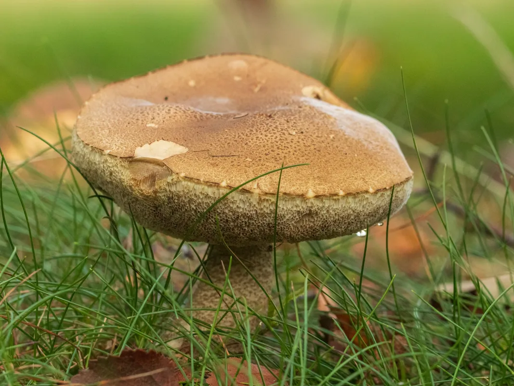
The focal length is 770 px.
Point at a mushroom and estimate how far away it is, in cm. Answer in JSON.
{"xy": [226, 153], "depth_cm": 22.5}
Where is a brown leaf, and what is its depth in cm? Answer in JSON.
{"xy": [134, 380], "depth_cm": 21.4}
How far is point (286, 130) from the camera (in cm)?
23.8
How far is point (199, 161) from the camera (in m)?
0.222
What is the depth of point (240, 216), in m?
0.222
